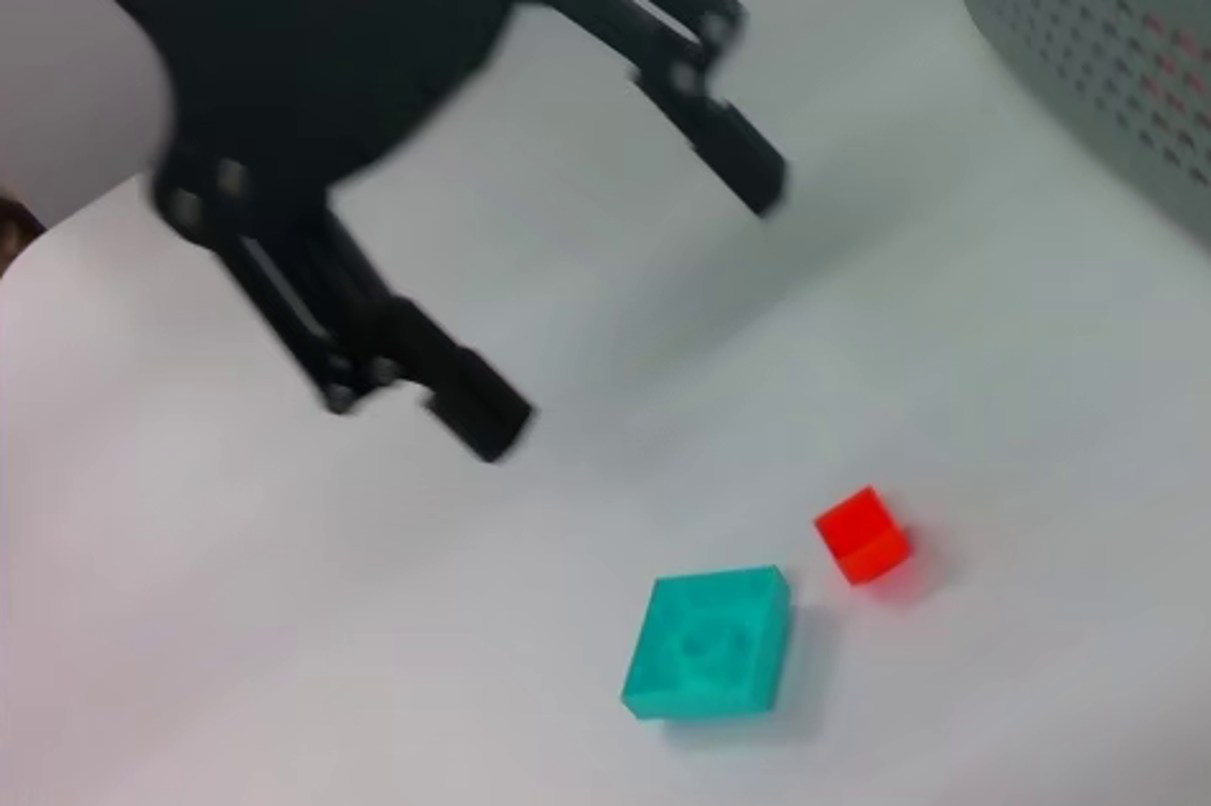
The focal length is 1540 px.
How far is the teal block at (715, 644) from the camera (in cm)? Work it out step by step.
Physical span ≈ 3.3 cm
Opposite edges: (639, 644), (784, 644)
Apparent span = 784 − 639 = 145 px
Depth = focal length × physical span / apparent span = 1540 × 3.3 / 145 = 35.0 cm
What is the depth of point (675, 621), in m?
0.34
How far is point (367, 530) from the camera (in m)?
0.43
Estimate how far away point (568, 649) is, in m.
0.36
